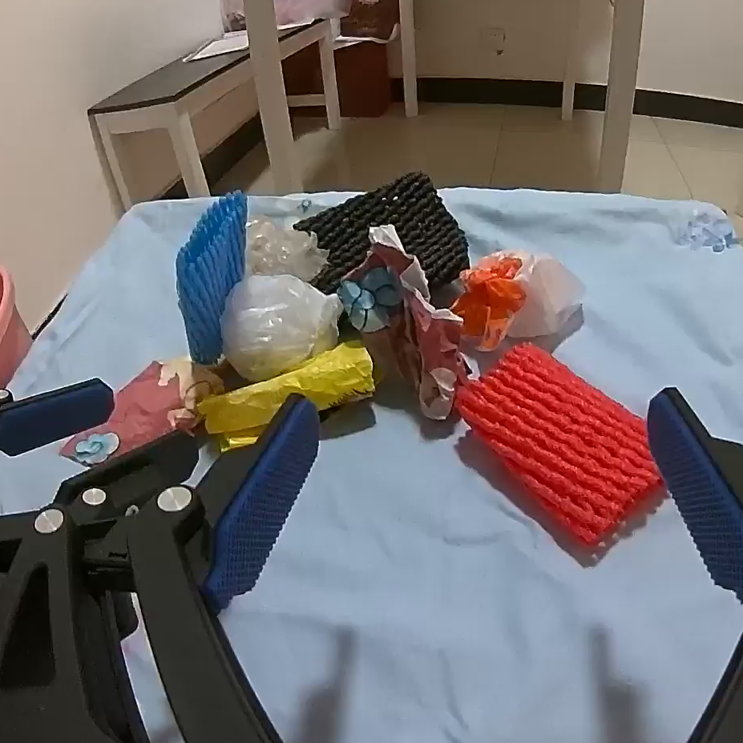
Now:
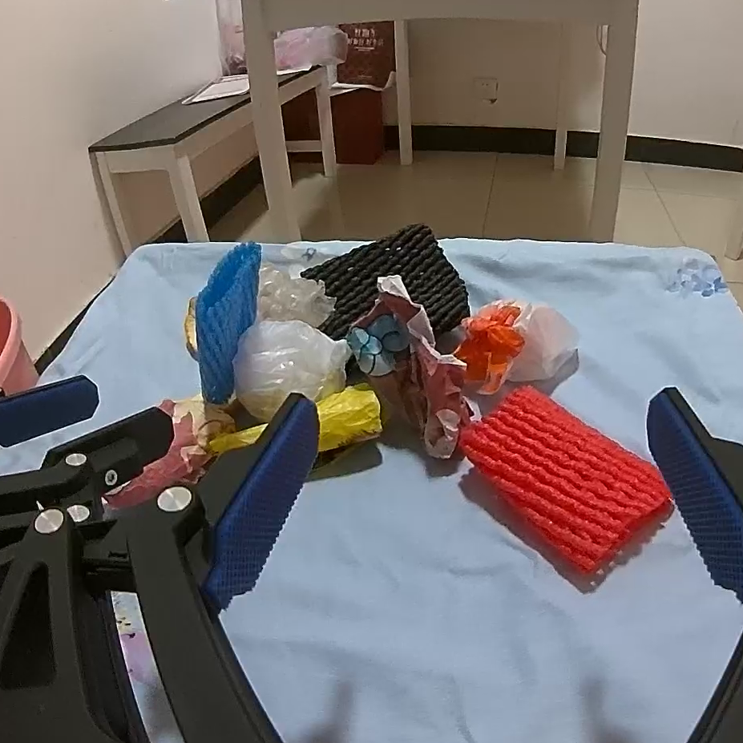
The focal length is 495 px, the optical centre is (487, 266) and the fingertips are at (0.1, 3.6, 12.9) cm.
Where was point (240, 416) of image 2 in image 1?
[229, 377]
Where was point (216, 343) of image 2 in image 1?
[200, 298]
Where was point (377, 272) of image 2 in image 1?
[372, 222]
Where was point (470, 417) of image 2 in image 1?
[467, 375]
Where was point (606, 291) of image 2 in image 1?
[613, 242]
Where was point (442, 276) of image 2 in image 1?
[440, 227]
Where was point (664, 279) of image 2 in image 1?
[674, 231]
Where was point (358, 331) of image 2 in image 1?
[349, 284]
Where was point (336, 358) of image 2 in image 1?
[327, 313]
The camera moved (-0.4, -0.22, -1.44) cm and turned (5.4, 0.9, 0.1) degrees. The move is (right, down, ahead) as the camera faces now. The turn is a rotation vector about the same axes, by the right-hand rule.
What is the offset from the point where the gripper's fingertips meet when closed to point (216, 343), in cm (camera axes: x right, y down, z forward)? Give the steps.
Match in image 1: (200, 298)
Lens distortion: too large to triangulate
Depth by eye ~ 20.6 cm
Right of the camera ~ -12.7 cm
Down from the camera ~ 3.6 cm
From the fingertips = (right, down, depth) - fingertips = (-12.7, 3.6, 20.6) - (0.1, 3.6, 12.9) = (-12.8, 0.0, 7.7) cm
Is that point where the fingertips would close? no
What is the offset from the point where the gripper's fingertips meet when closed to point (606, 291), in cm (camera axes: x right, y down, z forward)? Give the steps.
Match in image 1: (613, 242)
Lens distortion: small
Corrected for the turn = (613, 242) rotated by (-5.4, -0.9, -0.1) degrees = (605, 288)
Disparity in y = 288 - 291 = -3 px, too small to triangulate
Depth by eye ~ 34.7 cm
Right of the camera ~ 8.5 cm
Down from the camera ~ 1.8 cm
From the fingertips = (right, down, depth) - fingertips = (8.5, 1.8, 34.7) - (0.1, 3.6, 12.9) = (8.4, -1.8, 21.8) cm
Is that point where the fingertips would close? no
